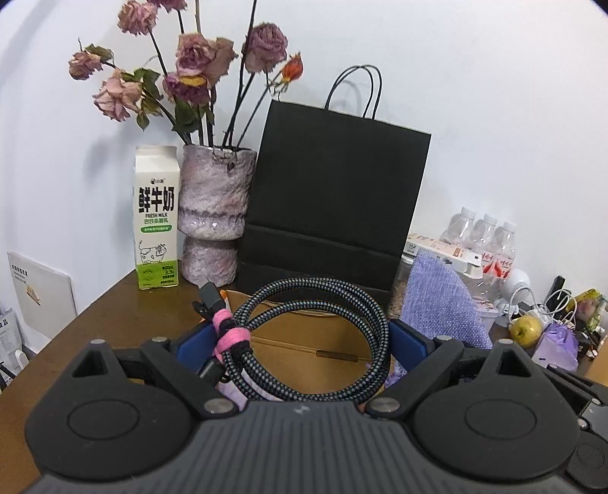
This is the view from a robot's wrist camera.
Can you measure point (67, 246) to point (465, 92)? In mm, please. Just the number. 1037
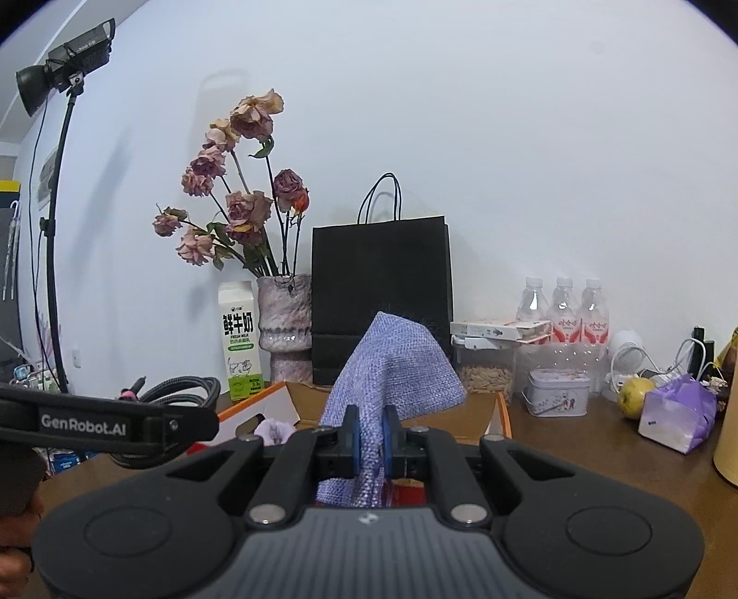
Can you measure point (267, 84) to point (484, 320)? In mm, please. Just the number. 784
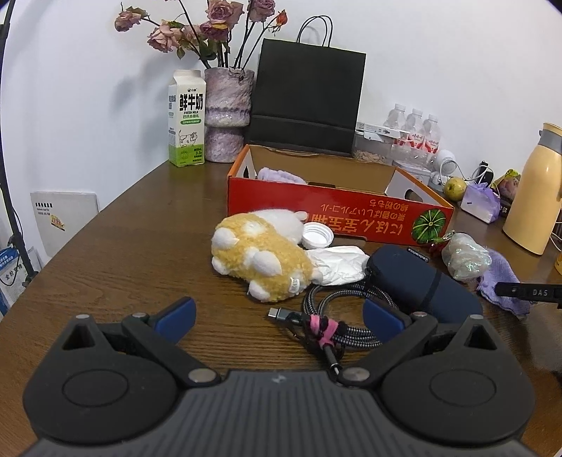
Can you measure point (188, 149) to point (228, 77)? In mm, please. Just the number. 192
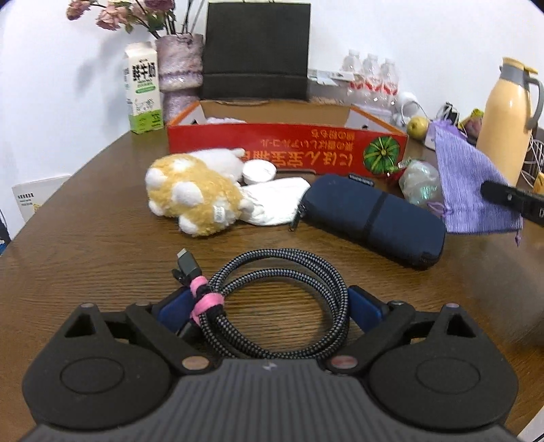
Can you measure point (462, 76) to point (378, 348)? In mm, please. Just the number. 1045
